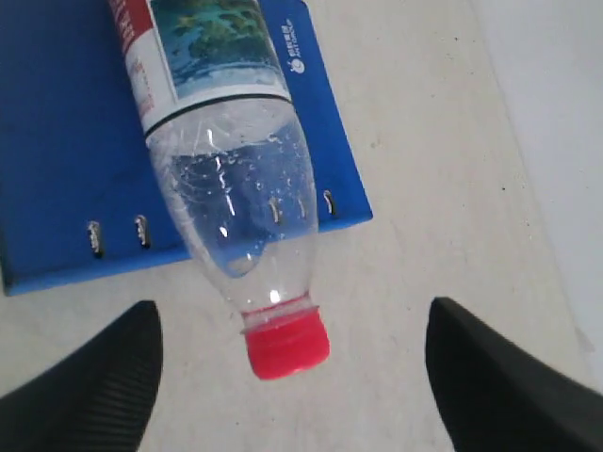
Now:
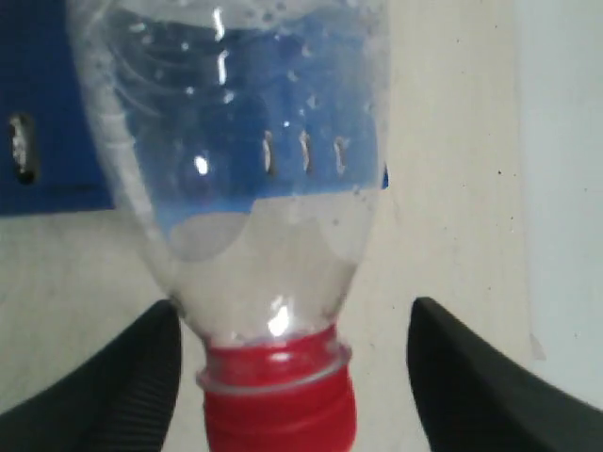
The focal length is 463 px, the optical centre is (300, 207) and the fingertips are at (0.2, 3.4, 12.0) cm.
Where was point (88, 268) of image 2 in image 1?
[181, 296]
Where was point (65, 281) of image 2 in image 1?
[171, 304]
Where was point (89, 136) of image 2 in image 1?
[172, 220]
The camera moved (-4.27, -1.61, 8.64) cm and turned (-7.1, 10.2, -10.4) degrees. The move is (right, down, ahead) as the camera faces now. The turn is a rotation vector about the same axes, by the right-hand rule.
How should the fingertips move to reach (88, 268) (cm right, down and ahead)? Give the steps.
In image 1: (181, 296)
Lens distortion: small
With the camera's turn undone = (181, 296) rotated by (7.1, -10.2, 10.4) degrees = (81, 210)
Disparity in y = 210 - 268 = -58 px
Pixels from centre = 210 - 207 = 3 px
Depth = (focal length * move down - pixels from centre * move ahead) / disparity = (463 * (-1.61) - 3 * 8.64) / (-58) = (-745.43 - 25.92) / (-58) = -771.35 / (-58) = 13.3 cm
Right of the camera = (x - centre x) * depth / focal length = (88 - 300) * 13.3 / 463 = -6.1 cm
Down from the camera = (y - centre y) * depth / focal length = (268 - 207) * 13.3 / 463 = 1.8 cm
From the fingertips = (right, down, depth) - fingertips = (-6.1, 1.8, 13.3) - (0.2, 3.4, 12.0) = (-6.3, -1.6, 1.3) cm
Would the fingertips close on that exact spot? no
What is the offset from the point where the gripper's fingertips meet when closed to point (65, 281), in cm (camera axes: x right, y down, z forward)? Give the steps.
In image 1: (171, 304)
Lens distortion: small
With the camera's turn undone = (171, 304) rotated by (7.1, -10.2, 10.4) degrees = (68, 216)
Disparity in y = 216 - 281 = -65 px
Pixels from centre = 216 - 207 = 9 px
Depth = (focal length * move down - pixels from centre * move ahead) / disparity = (463 * (-1.61) - 9 * 8.64) / (-65) = (-745.43 - 77.76) / (-65) = -823.19 / (-65) = 12.7 cm
Right of the camera = (x - centre x) * depth / focal length = (65 - 300) * 12.7 / 463 = -6.4 cm
Down from the camera = (y - centre y) * depth / focal length = (281 - 207) * 12.7 / 463 = 2.0 cm
From the fingertips = (right, down, depth) - fingertips = (-6.4, 2.0, 12.7) - (0.2, 3.4, 12.0) = (-6.6, -1.4, 0.7) cm
Would the fingertips close on that exact spot? no
